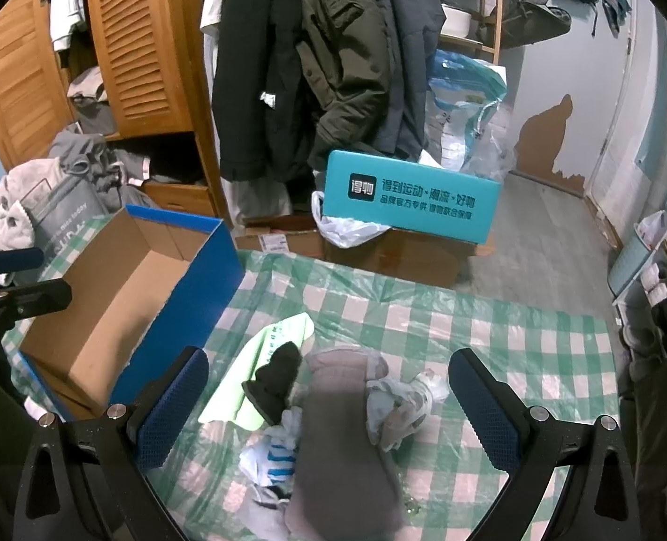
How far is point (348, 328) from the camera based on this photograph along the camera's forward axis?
1.216 feet

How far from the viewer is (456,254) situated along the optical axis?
0.622 m

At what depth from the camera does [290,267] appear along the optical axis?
1.359ft

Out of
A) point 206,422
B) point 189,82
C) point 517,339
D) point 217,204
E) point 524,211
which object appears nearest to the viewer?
point 206,422

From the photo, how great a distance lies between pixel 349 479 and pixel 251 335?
0.675ft

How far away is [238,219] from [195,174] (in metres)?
0.433

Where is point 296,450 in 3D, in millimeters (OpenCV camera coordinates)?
(-34, 172, 237)

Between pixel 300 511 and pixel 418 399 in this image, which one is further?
pixel 418 399

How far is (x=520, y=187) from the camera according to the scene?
50.96 inches

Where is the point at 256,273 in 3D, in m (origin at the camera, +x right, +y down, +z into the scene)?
(-0.113, 0.004, 0.418)

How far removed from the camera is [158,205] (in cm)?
96.4

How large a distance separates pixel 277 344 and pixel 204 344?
3.99 inches

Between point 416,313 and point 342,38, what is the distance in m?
0.501

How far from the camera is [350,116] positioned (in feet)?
1.548

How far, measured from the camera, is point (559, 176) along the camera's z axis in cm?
127.6

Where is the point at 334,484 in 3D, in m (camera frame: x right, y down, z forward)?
(0.002, 0.193, 0.209)

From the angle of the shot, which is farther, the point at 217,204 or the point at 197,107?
the point at 217,204

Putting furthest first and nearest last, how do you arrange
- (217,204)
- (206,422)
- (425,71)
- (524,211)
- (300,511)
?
(524,211) > (217,204) > (425,71) > (206,422) > (300,511)

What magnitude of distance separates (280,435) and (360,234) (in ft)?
1.353

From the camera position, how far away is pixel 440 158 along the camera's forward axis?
0.524 meters

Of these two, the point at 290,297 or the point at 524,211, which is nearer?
the point at 290,297

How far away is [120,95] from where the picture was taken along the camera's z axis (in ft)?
2.039

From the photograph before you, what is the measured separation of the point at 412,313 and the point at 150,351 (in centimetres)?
32.1
